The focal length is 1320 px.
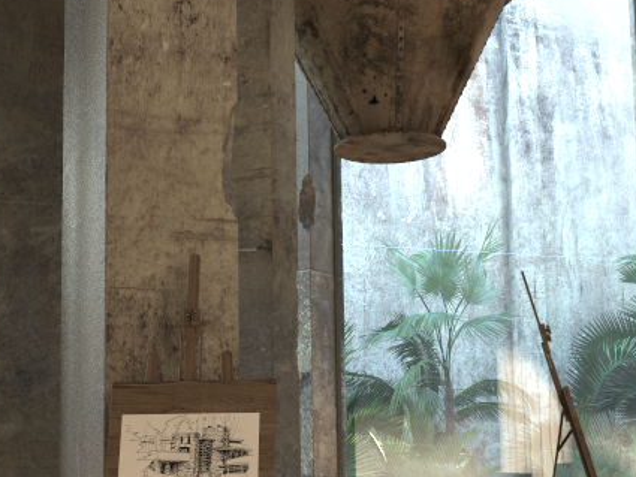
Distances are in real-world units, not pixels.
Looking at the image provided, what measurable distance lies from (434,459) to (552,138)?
55.2 feet

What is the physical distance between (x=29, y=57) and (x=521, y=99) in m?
48.8

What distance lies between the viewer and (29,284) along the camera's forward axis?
30.4 feet

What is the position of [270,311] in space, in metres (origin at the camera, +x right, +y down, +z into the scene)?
(-0.28, 0.43, 7.58)

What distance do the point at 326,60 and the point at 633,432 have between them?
45.8m

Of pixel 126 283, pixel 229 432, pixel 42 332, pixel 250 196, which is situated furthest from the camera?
pixel 42 332

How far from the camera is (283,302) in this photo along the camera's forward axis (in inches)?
302

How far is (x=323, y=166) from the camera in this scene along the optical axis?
41.1 feet

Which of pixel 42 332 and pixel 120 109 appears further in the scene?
pixel 42 332

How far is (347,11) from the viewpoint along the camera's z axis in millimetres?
9404

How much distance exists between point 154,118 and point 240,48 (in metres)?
2.07

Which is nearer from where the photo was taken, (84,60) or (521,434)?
(84,60)

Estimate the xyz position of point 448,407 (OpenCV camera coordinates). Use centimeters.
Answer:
(492, 647, 5044)

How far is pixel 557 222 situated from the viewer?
189 ft

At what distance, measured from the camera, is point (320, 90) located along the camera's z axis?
980cm

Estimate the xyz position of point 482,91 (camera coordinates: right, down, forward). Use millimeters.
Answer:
(6807, -6077, 56423)

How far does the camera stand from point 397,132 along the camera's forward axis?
9486 mm

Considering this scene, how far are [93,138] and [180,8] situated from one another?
2.39 feet

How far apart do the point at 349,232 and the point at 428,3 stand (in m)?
43.0

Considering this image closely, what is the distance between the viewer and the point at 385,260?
53.5 meters

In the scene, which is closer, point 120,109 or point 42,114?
point 120,109

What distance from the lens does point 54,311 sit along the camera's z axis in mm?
9356

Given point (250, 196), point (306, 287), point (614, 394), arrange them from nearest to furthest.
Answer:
point (250, 196), point (306, 287), point (614, 394)
